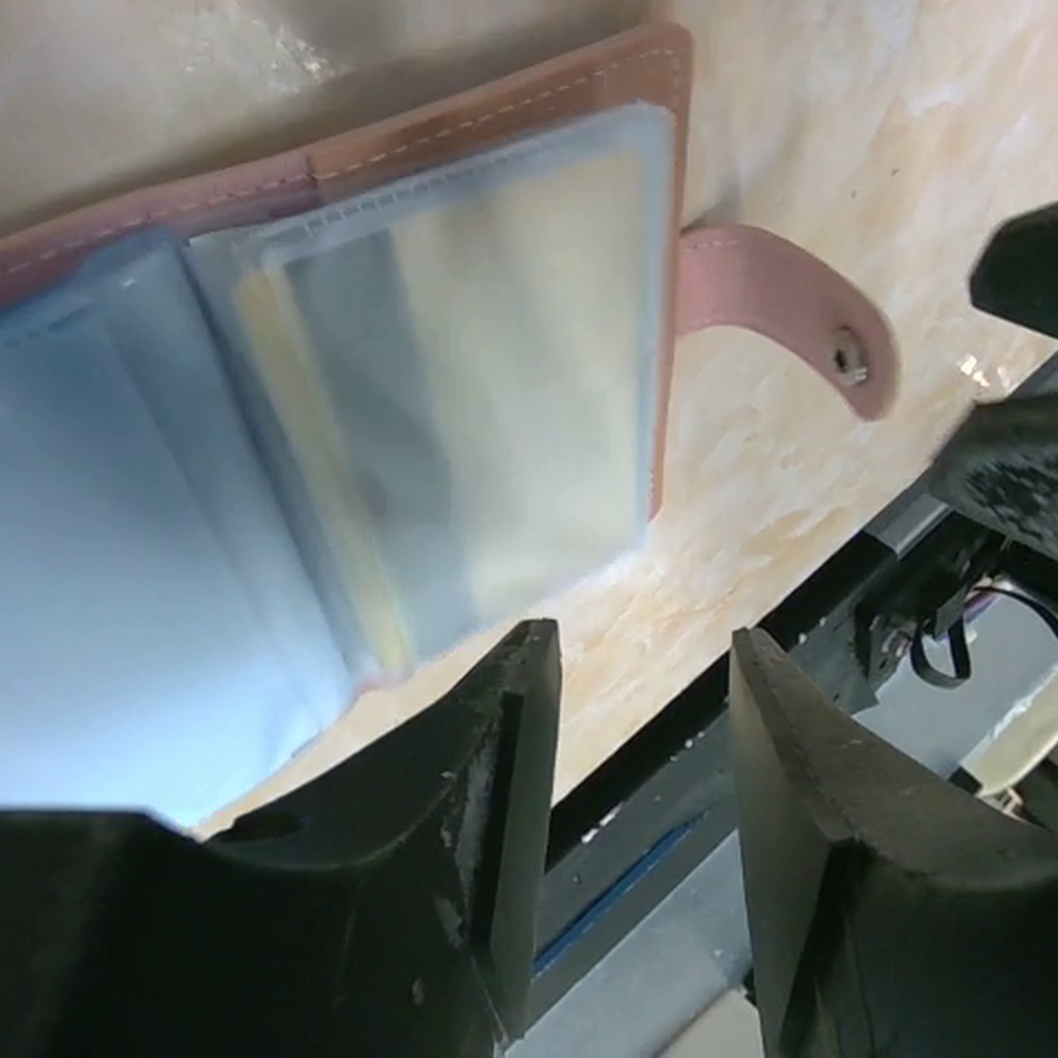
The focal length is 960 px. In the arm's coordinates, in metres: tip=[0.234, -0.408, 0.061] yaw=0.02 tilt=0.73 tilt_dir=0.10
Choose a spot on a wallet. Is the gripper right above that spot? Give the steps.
Wallet: pixel (144, 472)
Where the gripper would land: (509, 536)
Gap right in the image ≈ -0.047 m
Gap up in the image ≈ 0.044 m
Image right, in the arm's axes = (cos(yaw), sin(yaw)) = (cos(0.02), sin(0.02)) = (1.000, 0.020)
Image up, in the arm's axes = (-sin(yaw), cos(yaw)) = (-0.020, 1.000)
Move = gap right * image right + gap up * image up = -0.047 * (1.000, 0.020) + 0.044 * (-0.020, 1.000) = (-0.048, 0.043) m
New position = tip + move = (0.234, -0.408) + (-0.048, 0.043) = (0.186, -0.365) m
Length of the move = sqrt((-0.048)^2 + 0.043^2) = 0.064 m
Lined up (within 0.02 m)? 0.064 >= 0.02, so no
